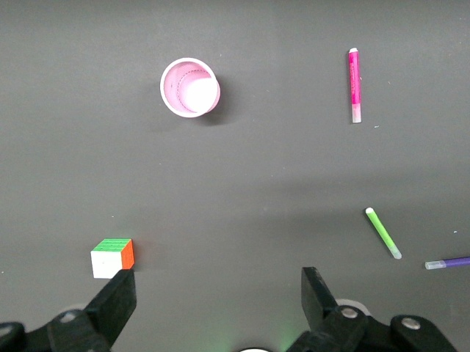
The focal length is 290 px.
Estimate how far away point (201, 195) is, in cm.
58.8
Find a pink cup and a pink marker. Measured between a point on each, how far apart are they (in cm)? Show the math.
Pink cup: pixel (189, 88), depth ≈ 53.6 cm
Pink marker: pixel (355, 72), depth ≈ 51.8 cm
Gap in the image plane ≈ 30.6 cm
Depth gap = 53.6 − 51.8 = 1.8 cm
Straight-line distance = √(gap in the image plane² + depth gap²) = √(30.6² + 1.8²) = 30.7 cm
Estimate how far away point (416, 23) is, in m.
0.506
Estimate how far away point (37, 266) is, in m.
0.635
